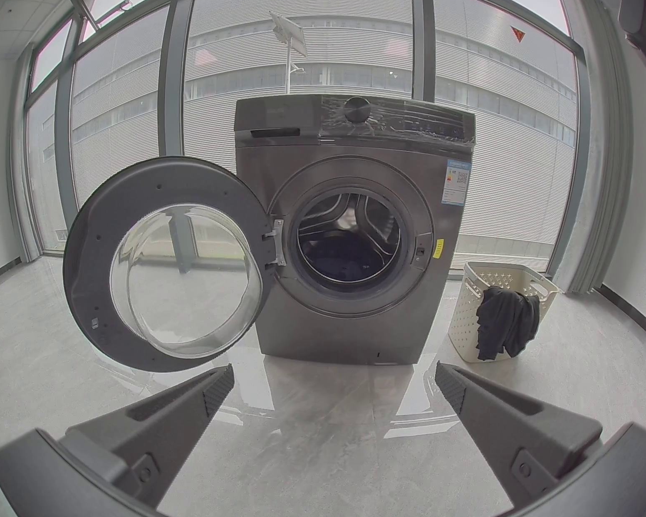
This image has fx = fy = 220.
### Calculate the distance from the spot at pixel <503, 349> to the dark garment at <509, 319>. Use centimeters. Reply in plain English. It may not be in the frame, in which case answer "can't see it".
Close to 24.2 cm.

### What's the range from the camera to the glossy grey floor at <322, 448> in centimeters? Reply in plain English. It may not be in the frame, in which case answer "can't see it".
Roughly 47.5 cm from the viewpoint.

### What's the range from the camera to the spot at pixel <404, 241> in centimeters? Reply in plain English.
Close to 54.6 cm.

### Which is the closer of the two, the laundry basket or the spot at pixel <162, 178>? Reply in plain English. It may not be in the frame, in which case answer "can't see it".
Pretty sure it's the spot at pixel <162, 178>.

### Where in the image do you see the washing machine, and how far from the camera (in centimeters)? It may not be in the frame, in which case answer "can't see it".
<346, 340>, 69.5 cm

